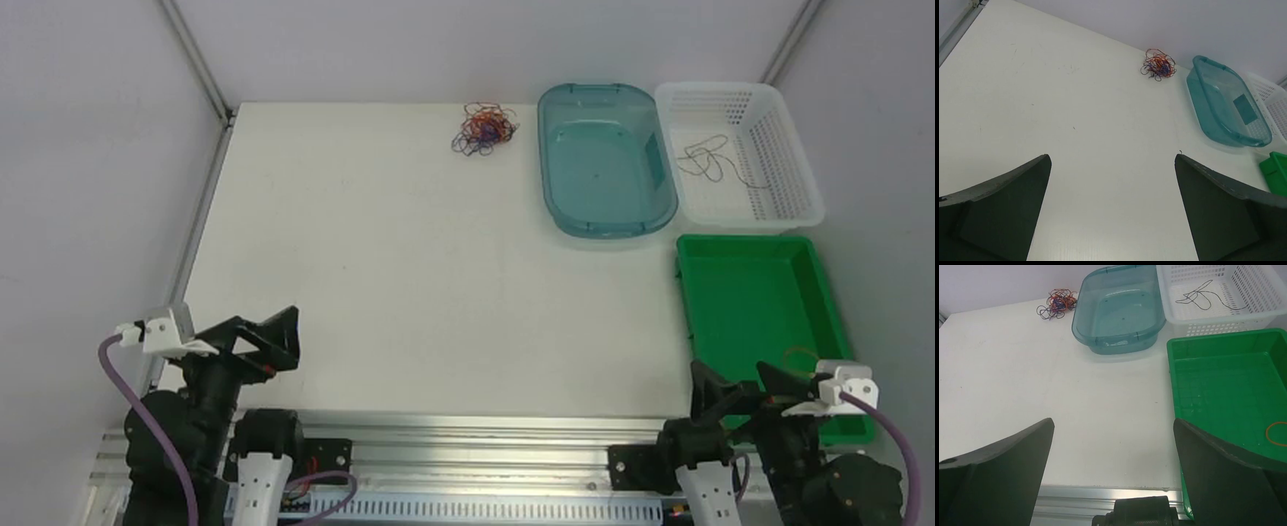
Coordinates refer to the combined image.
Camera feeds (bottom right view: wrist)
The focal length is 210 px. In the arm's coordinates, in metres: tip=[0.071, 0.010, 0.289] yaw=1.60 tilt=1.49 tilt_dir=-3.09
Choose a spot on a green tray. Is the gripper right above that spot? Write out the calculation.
Green tray: pixel (1221, 385)
Where the gripper would land: (1145, 494)
Error right in the image: about 0.193 m
Error up in the image: about 0.226 m
Image right, in the arm's axes = (cos(yaw), sin(yaw)) = (cos(1.60), sin(1.60)) = (-0.029, 1.000)
Image up, in the arm's axes = (-sin(yaw), cos(yaw)) = (-1.000, -0.029)
Move = error right * image right + error up * image up = 0.193 * (-0.029, 1.000) + 0.226 * (-1.000, -0.029) = (-0.232, 0.186) m
Goal = tip + move = (0.071, 0.010) + (-0.232, 0.186) = (-0.161, 0.196) m
Length of the move = sqrt((-0.232)^2 + 0.186^2) = 0.297 m
Lined up (within 0.02 m)? 0.297 >= 0.02, so no
